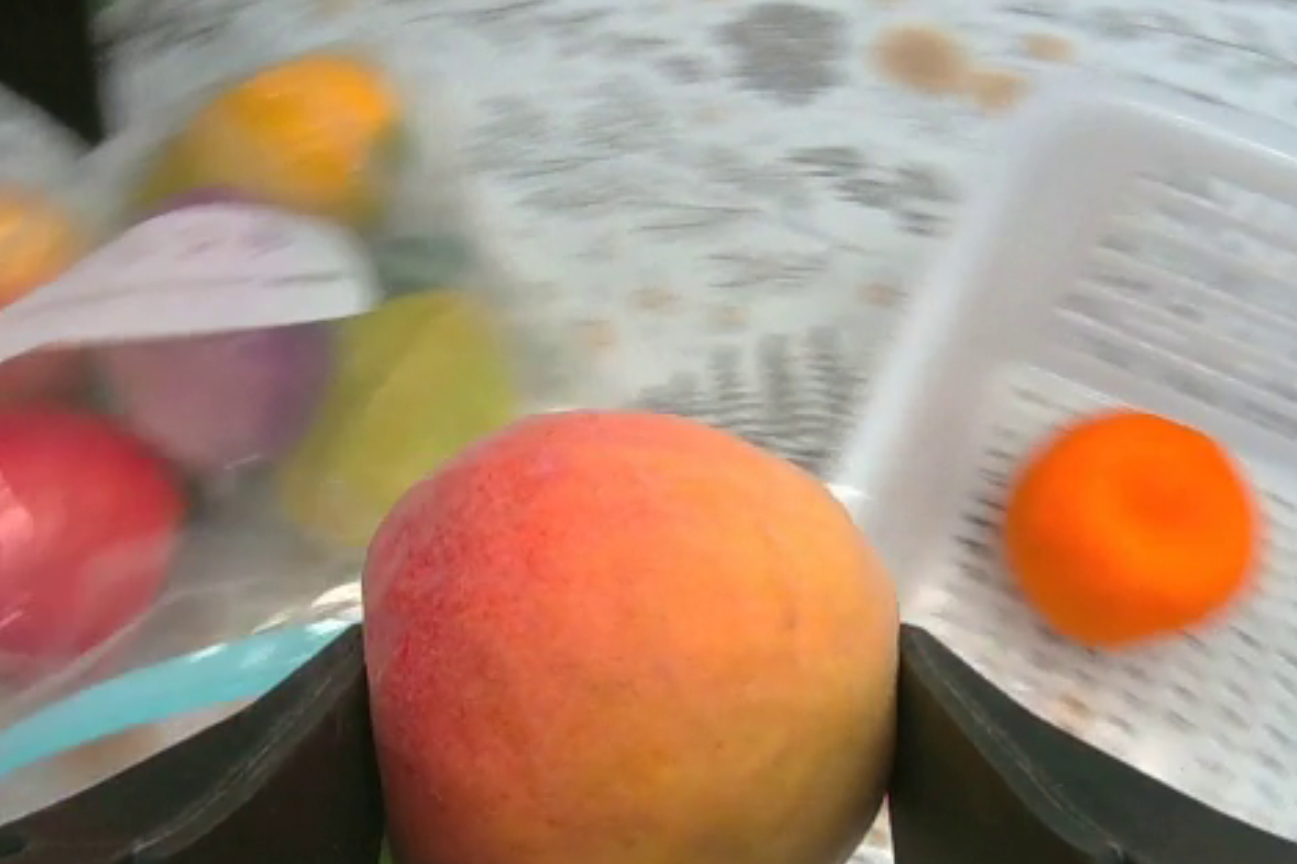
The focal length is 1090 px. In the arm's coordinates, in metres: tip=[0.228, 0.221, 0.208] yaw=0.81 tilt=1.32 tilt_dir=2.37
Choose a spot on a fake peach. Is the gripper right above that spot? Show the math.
Fake peach: at (627, 685)
Going straight down, the gripper lands at: (644, 653)
Offset right in the image ≈ -0.003 m
Offset up in the image ≈ -0.015 m
Image right, in the arm's axes = (cos(yaw), sin(yaw)) = (cos(0.81), sin(0.81)) = (0.689, 0.724)
Image up, in the arm's axes = (-sin(yaw), cos(yaw)) = (-0.724, 0.689)
Move = offset right · image right + offset up · image up = -0.003 · (0.689, 0.724) + (-0.015) · (-0.724, 0.689) = (0.009, -0.013) m
Target = tip + move = (0.228, 0.221) + (0.009, -0.013) = (0.237, 0.208) m
Distance to move = √(0.009² + (-0.013)²) = 0.016 m
Lined up (within 0.02 m)? 0.016 < 0.02, so yes
